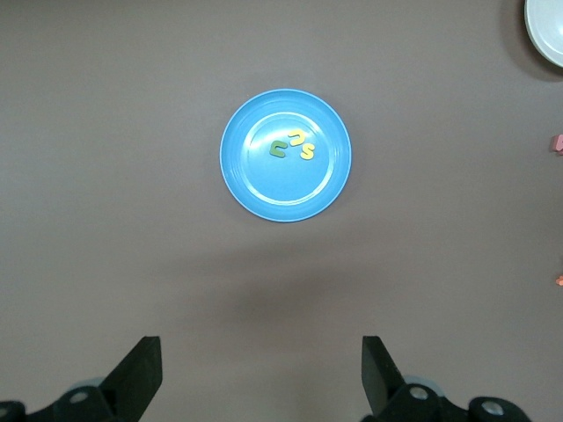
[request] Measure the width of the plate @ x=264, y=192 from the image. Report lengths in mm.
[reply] 199
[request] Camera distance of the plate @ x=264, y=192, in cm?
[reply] 53.3
